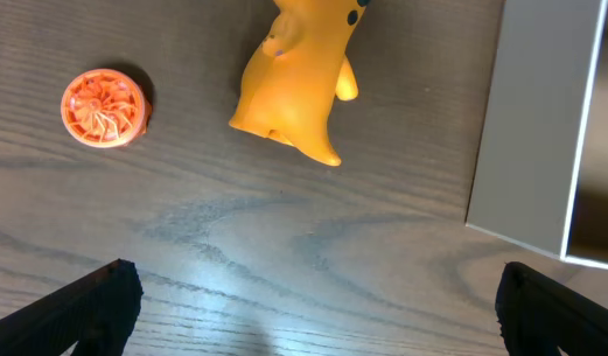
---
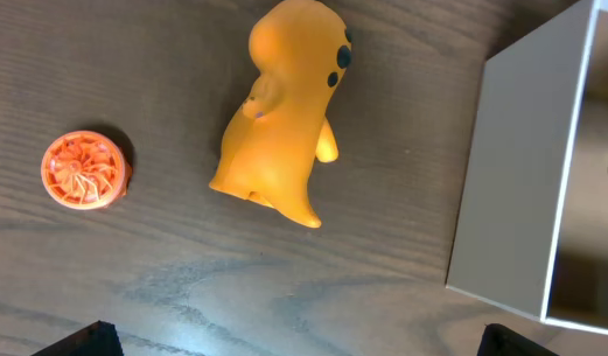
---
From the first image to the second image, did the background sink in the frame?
yes
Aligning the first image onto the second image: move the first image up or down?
down
